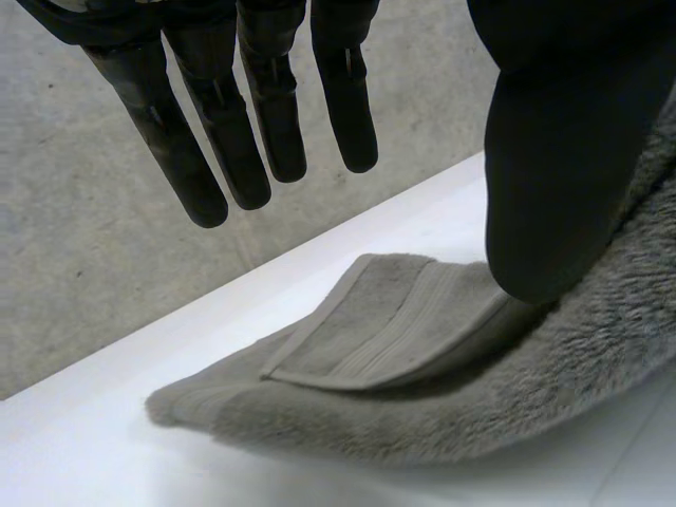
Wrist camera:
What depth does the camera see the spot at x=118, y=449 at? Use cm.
28
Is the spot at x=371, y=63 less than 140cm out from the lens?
yep
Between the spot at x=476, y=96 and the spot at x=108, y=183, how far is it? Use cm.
75
